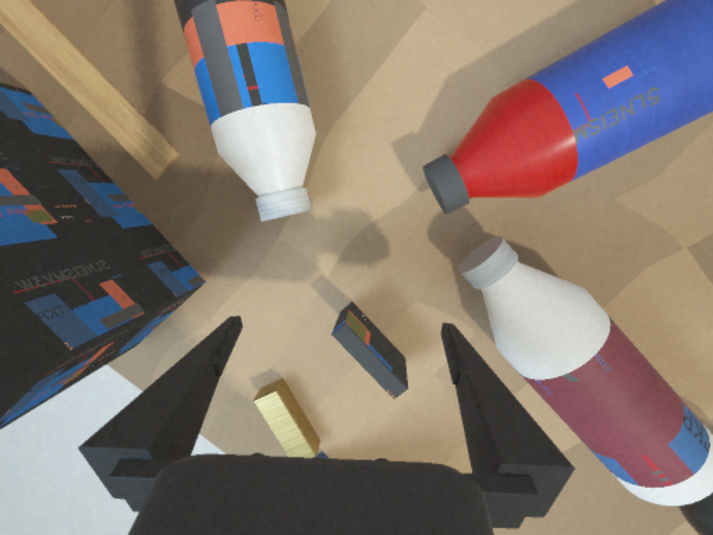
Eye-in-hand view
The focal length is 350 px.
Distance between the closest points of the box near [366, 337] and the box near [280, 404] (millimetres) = 67 millimeters
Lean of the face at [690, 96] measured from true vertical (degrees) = 60°
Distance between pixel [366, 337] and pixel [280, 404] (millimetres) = 86 millimeters
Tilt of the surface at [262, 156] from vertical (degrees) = 60°
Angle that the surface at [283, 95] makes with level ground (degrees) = 46°
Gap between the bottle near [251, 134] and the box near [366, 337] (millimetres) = 67 millimeters
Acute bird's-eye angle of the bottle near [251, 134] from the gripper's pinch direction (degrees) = 76°
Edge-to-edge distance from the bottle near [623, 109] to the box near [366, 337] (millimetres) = 83 millimeters
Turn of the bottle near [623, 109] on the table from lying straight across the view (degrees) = 28°
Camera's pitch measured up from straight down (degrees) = 13°
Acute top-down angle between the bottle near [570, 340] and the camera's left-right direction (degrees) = 46°
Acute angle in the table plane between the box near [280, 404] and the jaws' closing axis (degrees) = 61°
